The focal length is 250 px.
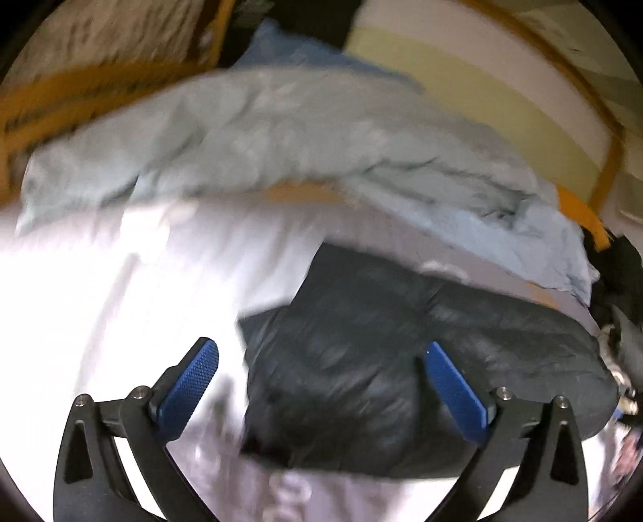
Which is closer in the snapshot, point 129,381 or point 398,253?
point 129,381

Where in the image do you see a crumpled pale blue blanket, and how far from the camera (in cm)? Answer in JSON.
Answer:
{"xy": [281, 141], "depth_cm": 42.2}

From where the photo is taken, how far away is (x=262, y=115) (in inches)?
16.97

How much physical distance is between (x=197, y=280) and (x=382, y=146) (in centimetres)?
44.2

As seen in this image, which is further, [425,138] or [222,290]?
[425,138]

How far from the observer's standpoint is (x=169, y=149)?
32.6 centimetres

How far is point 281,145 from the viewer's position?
1.378 feet

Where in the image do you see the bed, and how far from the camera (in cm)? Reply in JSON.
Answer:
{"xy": [121, 289], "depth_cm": 17.8}

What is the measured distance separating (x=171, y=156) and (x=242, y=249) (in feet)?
0.795

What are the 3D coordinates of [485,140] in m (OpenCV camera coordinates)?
(0.518, -0.400, 0.566)

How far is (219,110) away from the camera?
15.32 inches

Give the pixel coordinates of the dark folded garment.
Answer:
(402, 370)

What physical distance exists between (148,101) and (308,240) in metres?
0.435

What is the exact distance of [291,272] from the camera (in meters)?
0.268

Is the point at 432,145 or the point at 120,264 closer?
the point at 120,264

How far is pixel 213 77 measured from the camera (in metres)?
0.376

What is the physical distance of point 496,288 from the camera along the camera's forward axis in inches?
14.85

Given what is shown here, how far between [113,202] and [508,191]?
963 millimetres

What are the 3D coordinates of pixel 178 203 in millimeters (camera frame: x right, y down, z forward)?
(-208, -95, 312)

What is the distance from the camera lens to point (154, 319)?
172 mm

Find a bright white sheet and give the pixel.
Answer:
(101, 301)
